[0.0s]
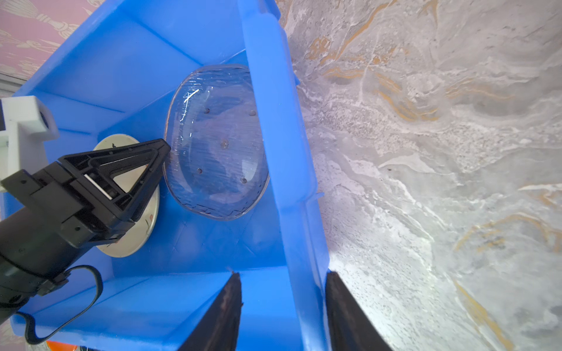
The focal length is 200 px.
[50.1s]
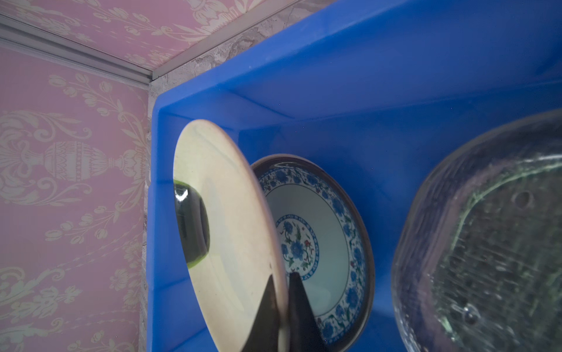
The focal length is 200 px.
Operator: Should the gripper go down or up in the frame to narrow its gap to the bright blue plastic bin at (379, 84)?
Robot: up
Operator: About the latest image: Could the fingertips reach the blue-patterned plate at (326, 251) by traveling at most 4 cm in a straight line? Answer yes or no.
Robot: no
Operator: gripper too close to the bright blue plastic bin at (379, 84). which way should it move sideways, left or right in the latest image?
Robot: left
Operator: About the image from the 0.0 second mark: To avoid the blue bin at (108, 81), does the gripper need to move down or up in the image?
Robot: down
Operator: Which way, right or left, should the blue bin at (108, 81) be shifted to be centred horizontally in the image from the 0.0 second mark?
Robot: right
